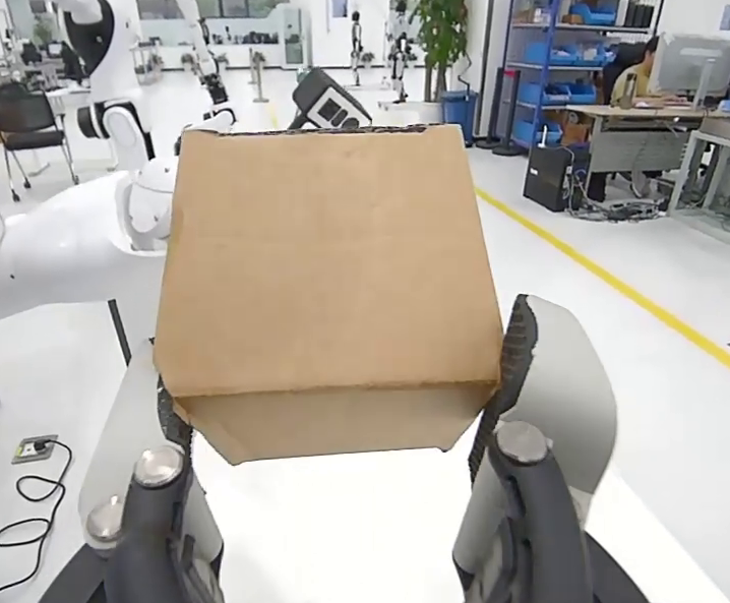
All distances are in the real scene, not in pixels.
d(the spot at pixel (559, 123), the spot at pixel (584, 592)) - 5.30 m.
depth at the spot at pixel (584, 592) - 0.07 m.
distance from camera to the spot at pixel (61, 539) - 1.34 m.
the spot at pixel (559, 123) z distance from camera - 4.74 m.
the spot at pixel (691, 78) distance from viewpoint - 3.93 m.
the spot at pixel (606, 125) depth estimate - 3.99 m.
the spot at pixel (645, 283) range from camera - 2.75 m.
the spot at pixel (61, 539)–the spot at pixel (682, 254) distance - 3.59 m.
